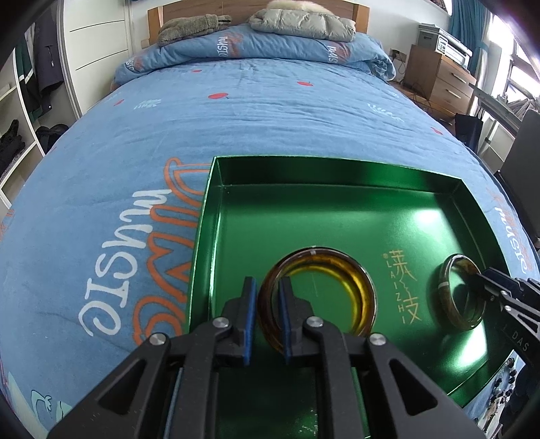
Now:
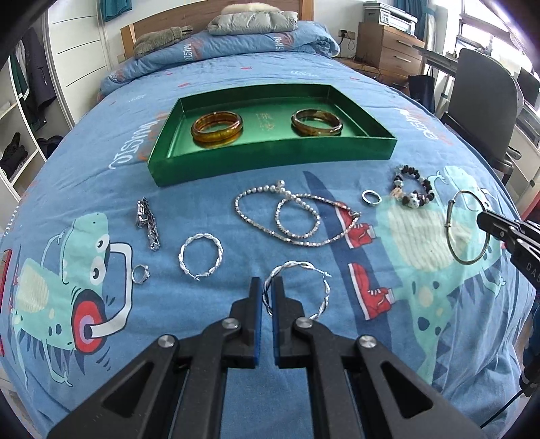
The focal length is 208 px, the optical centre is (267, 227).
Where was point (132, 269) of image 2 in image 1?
out of view
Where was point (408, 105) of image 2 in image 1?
[496, 193]
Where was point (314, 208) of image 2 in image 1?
out of view
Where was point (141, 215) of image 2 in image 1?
out of view
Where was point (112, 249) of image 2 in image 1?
out of view
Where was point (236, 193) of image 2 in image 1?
out of view
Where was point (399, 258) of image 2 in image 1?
out of view
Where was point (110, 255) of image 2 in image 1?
out of view
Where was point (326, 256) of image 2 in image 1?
out of view
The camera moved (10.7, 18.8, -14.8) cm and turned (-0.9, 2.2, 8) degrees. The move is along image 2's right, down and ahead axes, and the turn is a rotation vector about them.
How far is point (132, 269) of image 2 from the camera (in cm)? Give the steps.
Match in image 1: out of view, so can't triangulate
Depth ≈ 16.4 cm
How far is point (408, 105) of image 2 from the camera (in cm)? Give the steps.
Match in image 1: (496, 193)
Lens distortion: too large to triangulate
Depth ≈ 40.7 cm
